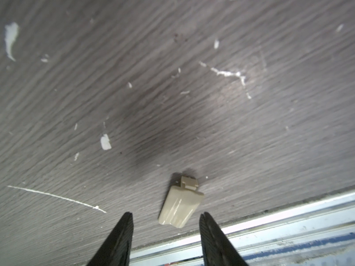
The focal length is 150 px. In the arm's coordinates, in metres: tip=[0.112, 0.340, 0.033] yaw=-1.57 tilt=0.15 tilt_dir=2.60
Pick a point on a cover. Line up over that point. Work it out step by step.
Cover: at (180, 205)
Spot straight below the gripper: (167, 196)
Offset right in the image ≈ 0.010 m
Offset up in the image ≈ -0.008 m
Image right, in the arm's axes = (cos(yaw), sin(yaw)) = (cos(-1.57), sin(-1.57)) = (0.001, -1.000)
Image up, in the arm's axes = (-sin(yaw), cos(yaw)) = (1.000, 0.001)
Move = offset right · image right + offset up · image up = 0.010 · (0.001, -1.000) + (-0.008) · (1.000, 0.001) = (-0.008, -0.010) m
Target = tip + move = (0.112, 0.340) + (-0.008, -0.010) = (0.104, 0.330) m
Length of the move = √((-0.008)² + (-0.010)²) = 0.013 m
Lined up before the move (within 0.02 m)? 0.013 < 0.02, so yes
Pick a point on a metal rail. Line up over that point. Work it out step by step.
Metal rail: at (286, 219)
Spot straight below the gripper: (167, 196)
Offset right in the image ≈ 0.105 m
Offset up in the image ≈ -0.035 m
Image right, in the arm's axes = (cos(yaw), sin(yaw)) = (cos(-1.57), sin(-1.57)) = (0.001, -1.000)
Image up, in the arm's axes = (-sin(yaw), cos(yaw)) = (1.000, 0.001)
Move = offset right · image right + offset up · image up = 0.105 · (0.001, -1.000) + (-0.035) · (1.000, 0.001) = (-0.035, -0.105) m
Target = tip + move = (0.112, 0.340) + (-0.035, -0.105) = (0.077, 0.235) m
Length of the move = √((-0.035)² + (-0.105)²) = 0.111 m
Lined up before the move (within 0.02 m)? 0.111 ≥ 0.02, so no
